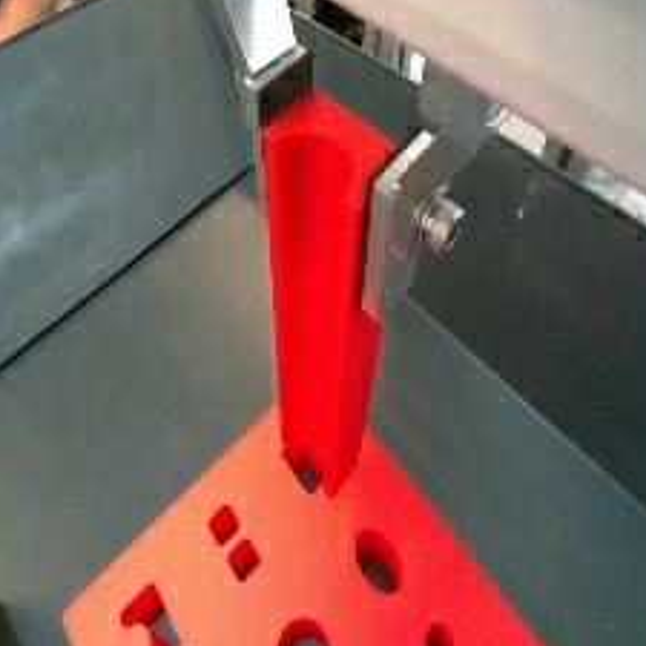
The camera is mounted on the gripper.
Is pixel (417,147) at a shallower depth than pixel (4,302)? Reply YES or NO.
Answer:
YES
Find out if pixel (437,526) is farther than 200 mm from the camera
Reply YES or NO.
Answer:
YES
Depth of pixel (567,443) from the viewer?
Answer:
397 mm
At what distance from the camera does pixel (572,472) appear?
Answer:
385 mm
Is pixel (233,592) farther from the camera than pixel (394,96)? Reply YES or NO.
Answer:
NO
